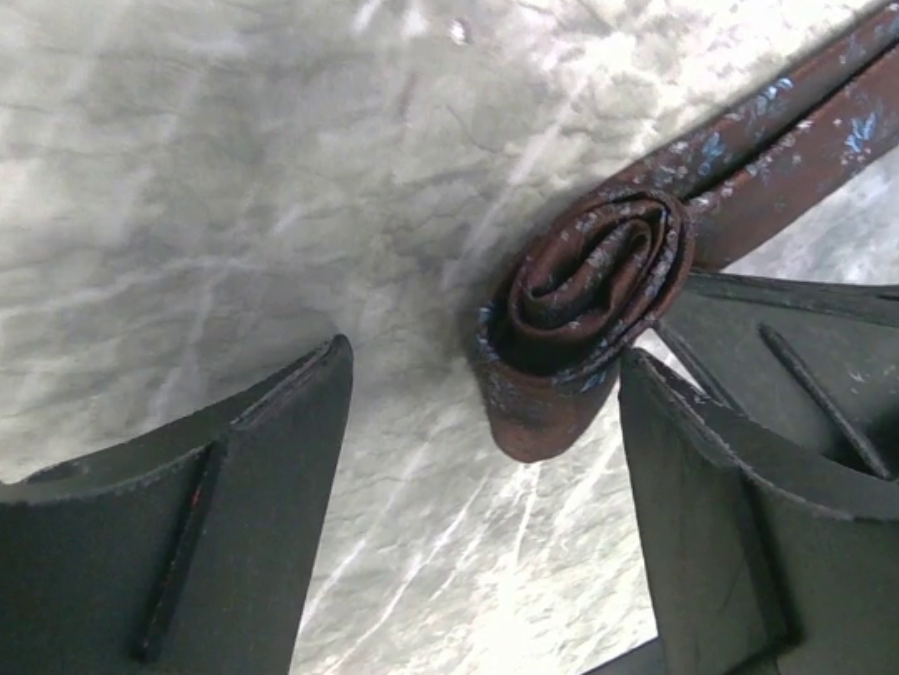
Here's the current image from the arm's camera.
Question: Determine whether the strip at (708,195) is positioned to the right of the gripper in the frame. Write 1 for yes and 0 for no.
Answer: 1

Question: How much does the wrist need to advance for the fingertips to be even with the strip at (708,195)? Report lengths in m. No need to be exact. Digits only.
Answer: 0.06

